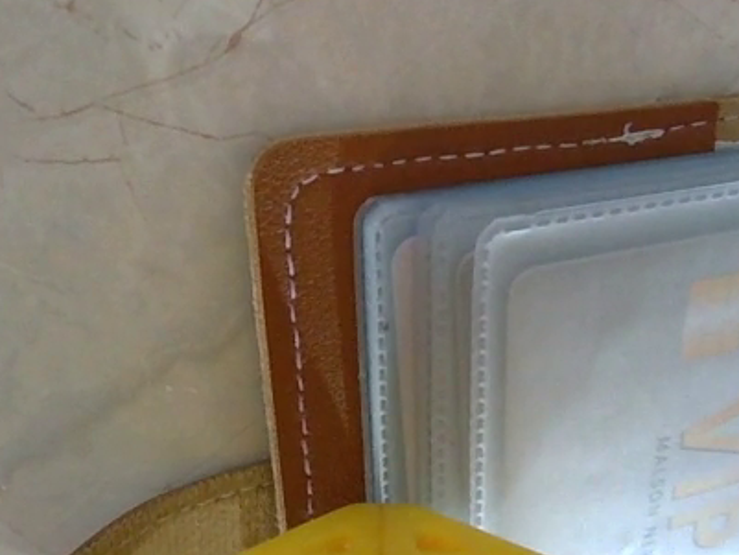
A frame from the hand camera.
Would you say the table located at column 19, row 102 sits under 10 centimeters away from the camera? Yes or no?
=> Yes
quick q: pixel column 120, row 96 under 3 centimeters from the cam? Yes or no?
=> No
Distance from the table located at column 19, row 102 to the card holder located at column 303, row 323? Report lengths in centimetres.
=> 3.6 centimeters
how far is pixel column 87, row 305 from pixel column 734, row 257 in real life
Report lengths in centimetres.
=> 7.4 centimeters
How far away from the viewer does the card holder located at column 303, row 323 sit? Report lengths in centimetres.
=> 8.1 centimeters
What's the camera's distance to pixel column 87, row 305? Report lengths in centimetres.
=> 7.8 centimeters
